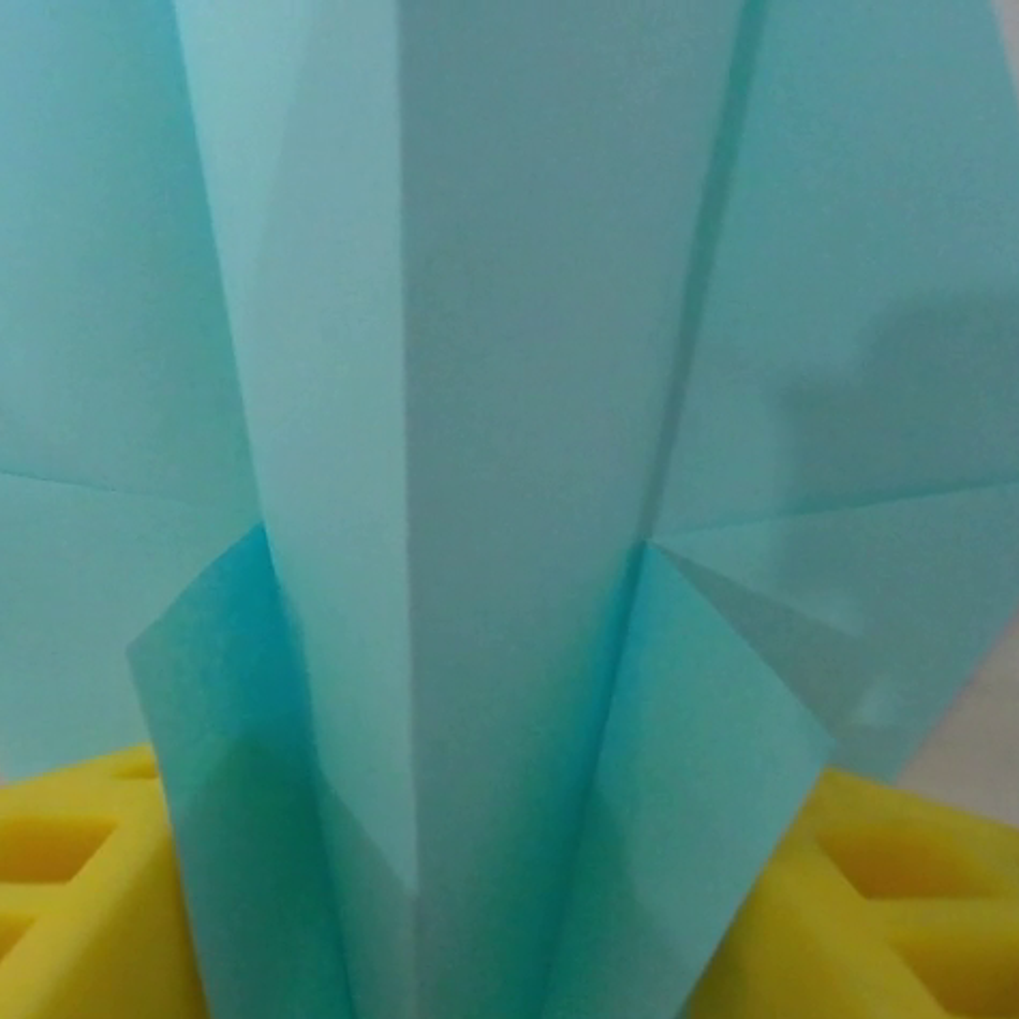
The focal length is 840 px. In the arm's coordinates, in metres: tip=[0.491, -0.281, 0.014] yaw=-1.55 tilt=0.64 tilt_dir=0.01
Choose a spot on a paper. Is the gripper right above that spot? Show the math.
Paper: pixel (704, 299)
Where the gripper would land: (460, 773)
Gap right in the image ≈ 0.028 m
Gap up in the image ≈ 0.054 m
Image right, in the arm's axes = (cos(yaw), sin(yaw)) = (cos(-1.55), sin(-1.55)) = (0.021, -1.000)
Image up, in the arm's axes = (-sin(yaw), cos(yaw)) = (1.000, 0.021)
Move = gap right × image right + gap up × image up = 0.028 × (0.021, -1.000) + 0.054 × (1.000, 0.021) = (0.055, -0.027) m
New position = tip + move = (0.491, -0.281) + (0.055, -0.027) = (0.546, -0.308) m
Length of the move = √(0.055² + (-0.027)²) = 0.061 m
Lined up (within 0.02 m)? 0.061 ≥ 0.02, so no
